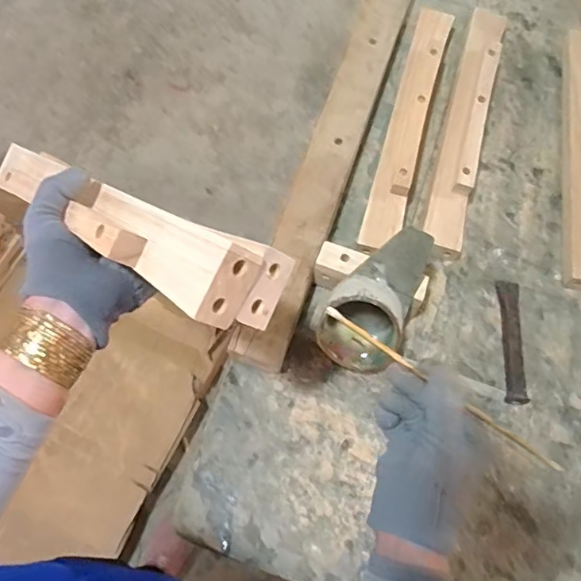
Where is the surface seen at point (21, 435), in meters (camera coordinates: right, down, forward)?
(-0.165, 0.089, 0.327)

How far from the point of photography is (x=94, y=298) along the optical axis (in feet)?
1.155

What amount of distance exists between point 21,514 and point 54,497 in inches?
2.67

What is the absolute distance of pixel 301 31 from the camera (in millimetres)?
1880

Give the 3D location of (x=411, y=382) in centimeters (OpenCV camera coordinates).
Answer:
(8.4, 6.4, 37.1)

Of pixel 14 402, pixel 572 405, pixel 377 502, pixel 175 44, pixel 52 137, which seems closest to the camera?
pixel 14 402

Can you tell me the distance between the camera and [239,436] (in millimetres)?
553

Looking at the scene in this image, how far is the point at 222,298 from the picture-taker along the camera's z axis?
30.0 centimetres

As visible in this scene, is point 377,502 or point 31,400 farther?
point 377,502

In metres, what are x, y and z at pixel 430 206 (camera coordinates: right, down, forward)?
(0.166, -0.099, 0.630)

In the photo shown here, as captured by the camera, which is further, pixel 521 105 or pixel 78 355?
pixel 521 105

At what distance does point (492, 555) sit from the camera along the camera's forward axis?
0.518 m

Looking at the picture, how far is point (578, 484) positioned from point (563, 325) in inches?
6.70

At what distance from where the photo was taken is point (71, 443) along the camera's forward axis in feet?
3.861

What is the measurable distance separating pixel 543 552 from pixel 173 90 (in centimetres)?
162.3

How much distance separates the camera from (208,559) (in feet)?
3.886

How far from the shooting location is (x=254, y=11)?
188.8 centimetres

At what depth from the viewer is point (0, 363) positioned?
0.330 metres

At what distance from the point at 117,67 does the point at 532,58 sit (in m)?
1.427

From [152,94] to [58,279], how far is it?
5.076 feet

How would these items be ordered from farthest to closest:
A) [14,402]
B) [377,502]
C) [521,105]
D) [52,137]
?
1. [52,137]
2. [521,105]
3. [377,502]
4. [14,402]

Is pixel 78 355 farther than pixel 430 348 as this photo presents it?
No

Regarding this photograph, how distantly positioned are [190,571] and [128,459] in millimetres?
280
